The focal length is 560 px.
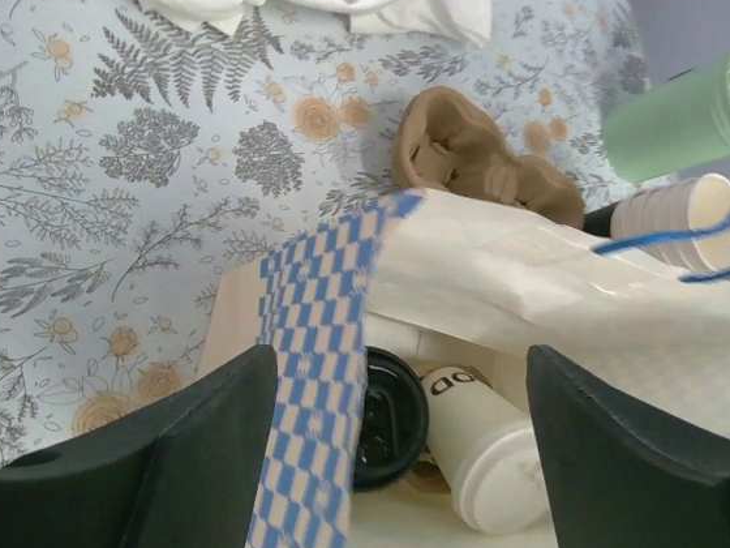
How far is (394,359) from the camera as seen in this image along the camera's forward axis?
36.6cm

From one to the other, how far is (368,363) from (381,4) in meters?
0.316

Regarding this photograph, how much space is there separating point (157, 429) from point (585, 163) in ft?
2.130

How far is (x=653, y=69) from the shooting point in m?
0.741

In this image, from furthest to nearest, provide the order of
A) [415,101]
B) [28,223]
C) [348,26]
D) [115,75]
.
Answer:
1. [348,26]
2. [415,101]
3. [115,75]
4. [28,223]

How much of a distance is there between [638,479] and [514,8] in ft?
2.142

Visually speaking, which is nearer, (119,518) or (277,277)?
(119,518)

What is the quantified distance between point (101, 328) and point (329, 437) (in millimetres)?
267

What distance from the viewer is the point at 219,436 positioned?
0.106 meters

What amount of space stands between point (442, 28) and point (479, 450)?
1.308ft

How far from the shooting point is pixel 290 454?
0.219 m

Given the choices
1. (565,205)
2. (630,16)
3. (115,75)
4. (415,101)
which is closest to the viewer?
(115,75)

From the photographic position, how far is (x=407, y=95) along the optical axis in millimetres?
541

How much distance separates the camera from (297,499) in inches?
7.98

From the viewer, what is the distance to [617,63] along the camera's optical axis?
69.9 centimetres

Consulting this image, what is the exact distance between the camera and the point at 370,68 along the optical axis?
1.726 ft

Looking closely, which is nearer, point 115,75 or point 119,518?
point 119,518

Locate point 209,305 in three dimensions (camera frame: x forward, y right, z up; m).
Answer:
(0.434, -0.117, -0.024)

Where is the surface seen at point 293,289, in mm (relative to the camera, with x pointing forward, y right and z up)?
(281, -34, -7)

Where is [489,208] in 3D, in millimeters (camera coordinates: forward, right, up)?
(231, 52, 27)

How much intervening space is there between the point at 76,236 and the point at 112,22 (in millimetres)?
162

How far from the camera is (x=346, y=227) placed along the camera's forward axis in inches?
9.45

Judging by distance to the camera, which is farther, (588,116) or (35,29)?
(588,116)
